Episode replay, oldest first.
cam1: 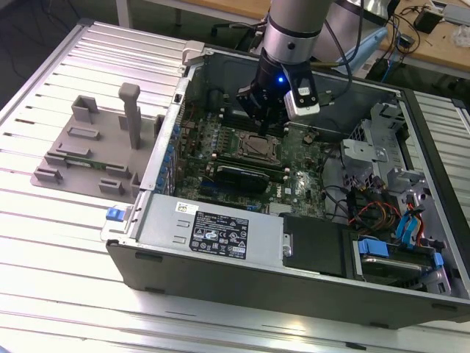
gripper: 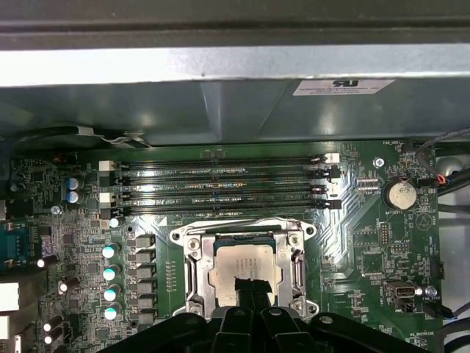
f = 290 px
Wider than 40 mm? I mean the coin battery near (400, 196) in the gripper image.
No.
